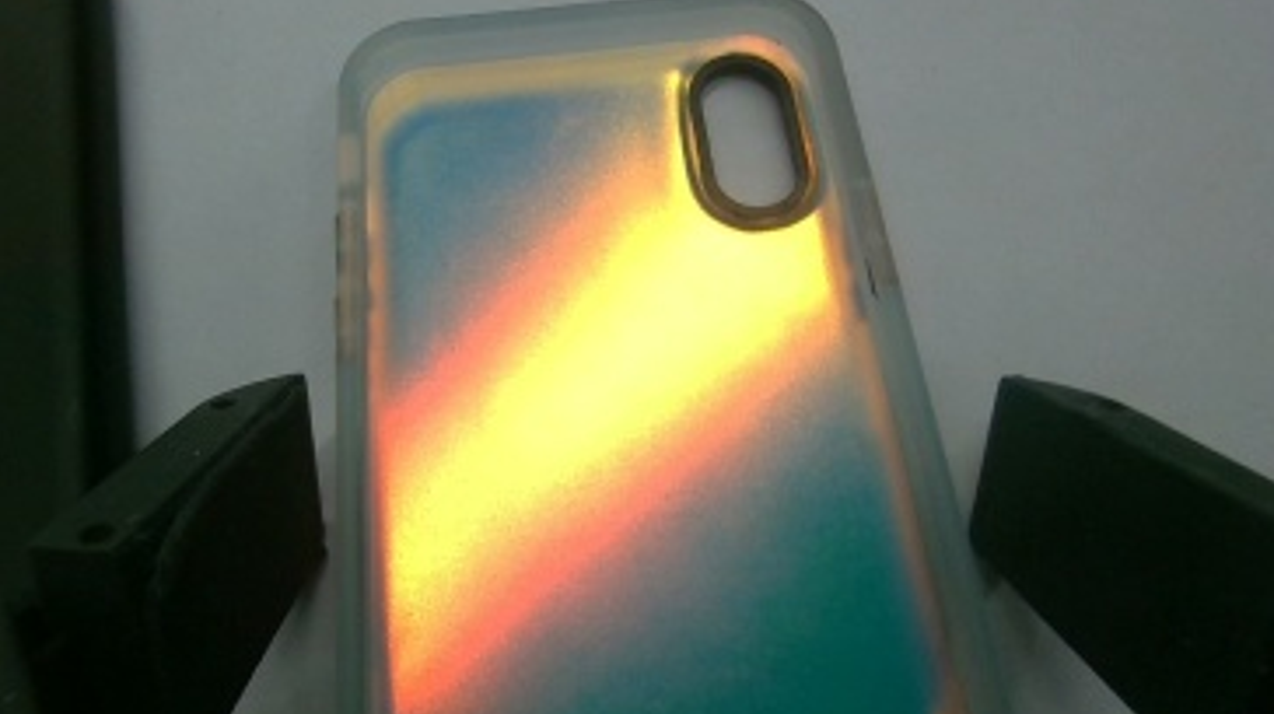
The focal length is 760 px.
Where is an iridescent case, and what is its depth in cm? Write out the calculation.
Location: (663, 628)
Edge pixels: (341, 407), (925, 407)
Span in the image = 925 - 341 = 584 px
Actual span ≈ 8.0 cm
Depth = focal length · actual span / span in the image = 760 · 8.0 / 584 = 10.4 cm
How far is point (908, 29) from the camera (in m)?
0.13
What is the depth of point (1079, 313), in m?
0.11
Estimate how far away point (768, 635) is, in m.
0.09
